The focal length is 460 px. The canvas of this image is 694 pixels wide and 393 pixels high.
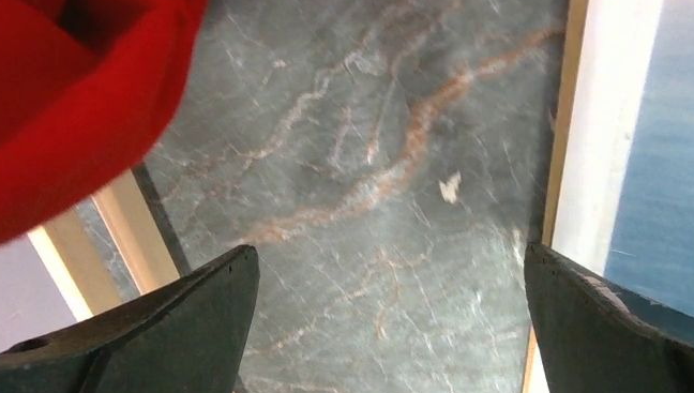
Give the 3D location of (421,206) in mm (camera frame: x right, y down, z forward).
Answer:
(26, 3, 157)

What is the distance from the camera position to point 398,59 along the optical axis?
0.455 feet

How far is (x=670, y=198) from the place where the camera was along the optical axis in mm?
122

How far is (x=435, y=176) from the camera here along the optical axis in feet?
0.492

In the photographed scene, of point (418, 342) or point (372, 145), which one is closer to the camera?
point (372, 145)

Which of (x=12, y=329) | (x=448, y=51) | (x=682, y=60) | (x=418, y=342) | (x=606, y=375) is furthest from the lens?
(x=12, y=329)

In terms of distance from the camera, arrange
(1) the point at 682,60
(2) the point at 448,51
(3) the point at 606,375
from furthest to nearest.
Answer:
(2) the point at 448,51, (1) the point at 682,60, (3) the point at 606,375

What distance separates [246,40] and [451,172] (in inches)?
3.16

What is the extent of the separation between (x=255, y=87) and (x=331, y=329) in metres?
0.104

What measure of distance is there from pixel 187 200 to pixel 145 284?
1.60 inches

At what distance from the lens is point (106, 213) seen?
0.192 metres

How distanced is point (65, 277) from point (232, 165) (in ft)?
0.231

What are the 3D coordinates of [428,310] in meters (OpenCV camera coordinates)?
(0.031, 0.043, 0.174)

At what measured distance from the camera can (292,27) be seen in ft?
0.486

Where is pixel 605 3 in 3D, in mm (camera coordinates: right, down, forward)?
(65, -49, 110)

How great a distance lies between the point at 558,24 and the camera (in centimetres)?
11.7

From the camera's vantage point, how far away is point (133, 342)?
0.082m

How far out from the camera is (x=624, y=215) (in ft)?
0.424

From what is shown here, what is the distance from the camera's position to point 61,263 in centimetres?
17.2

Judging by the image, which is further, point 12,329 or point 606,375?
point 12,329

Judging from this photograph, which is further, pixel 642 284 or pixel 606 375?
pixel 642 284

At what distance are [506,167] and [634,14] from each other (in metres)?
0.053

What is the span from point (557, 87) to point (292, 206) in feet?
0.335
